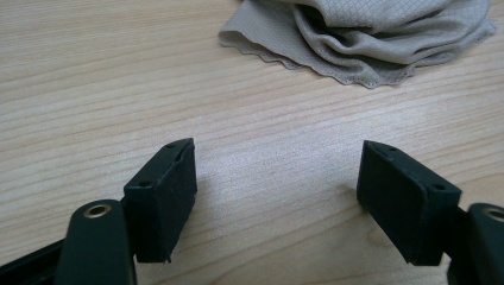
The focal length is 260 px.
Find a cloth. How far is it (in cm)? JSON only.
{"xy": [370, 36], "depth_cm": 13.0}
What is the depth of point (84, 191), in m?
0.104
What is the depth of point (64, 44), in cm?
14.8
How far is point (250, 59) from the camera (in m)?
0.142
